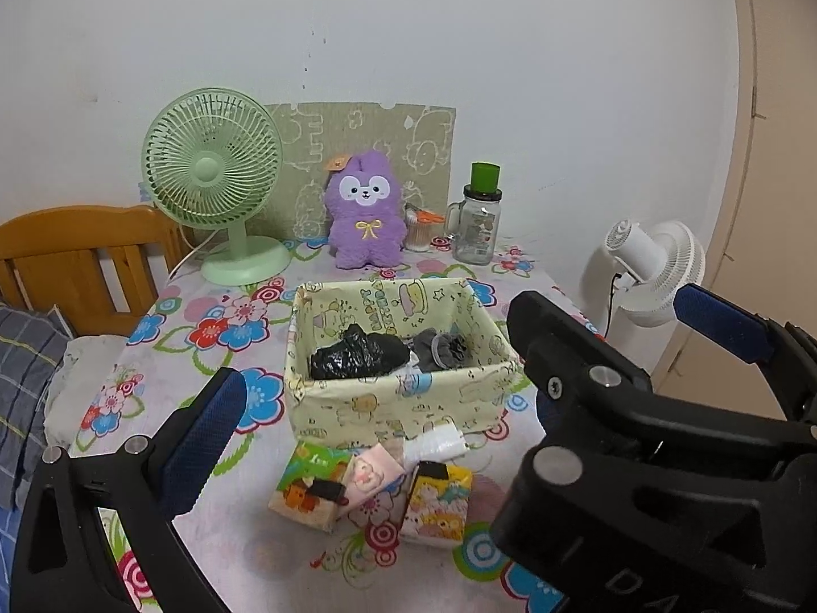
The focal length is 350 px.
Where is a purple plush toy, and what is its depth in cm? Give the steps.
Pixel: (365, 209)
Opposite edges: (331, 215), (402, 205)
Span in pixels = √((402 − 331)² + (215 − 205)²) = 72 px
True span ≈ 13.0 cm
Depth = focal length × true span ÷ span in pixels = 350 × 13.0 ÷ 72 = 63.2 cm
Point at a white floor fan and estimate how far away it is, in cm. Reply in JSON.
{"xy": [653, 266], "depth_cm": 66.8}
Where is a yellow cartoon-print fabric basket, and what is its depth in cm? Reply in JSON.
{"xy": [397, 400], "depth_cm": 26.6}
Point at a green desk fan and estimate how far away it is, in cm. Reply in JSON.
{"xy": [214, 181], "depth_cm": 42.9}
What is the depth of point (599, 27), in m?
0.569
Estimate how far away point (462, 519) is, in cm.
21.8
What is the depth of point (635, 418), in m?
0.045
